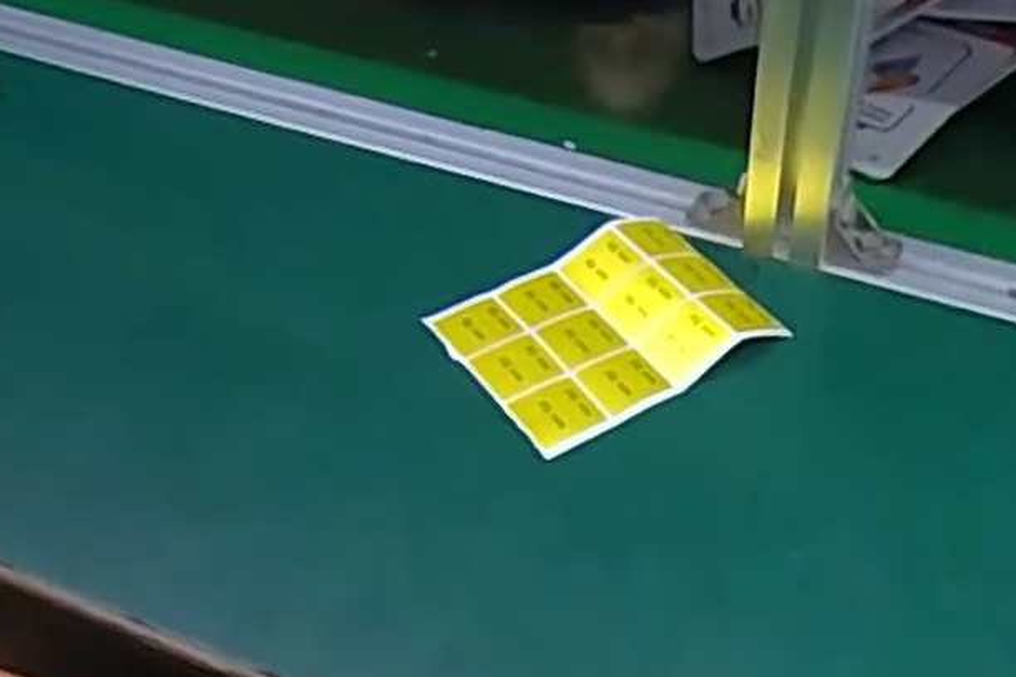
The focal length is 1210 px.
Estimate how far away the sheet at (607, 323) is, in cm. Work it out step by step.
Edge pixels: (424, 319), (790, 335)
True size ≈ 16.6 cm
Size in the image = √((790 - 424)² + (335 - 319)²) = 366 px
Distance from the camera = focal length × true size / size in the image = 1210 × 16.6 / 366 = 54.9 cm
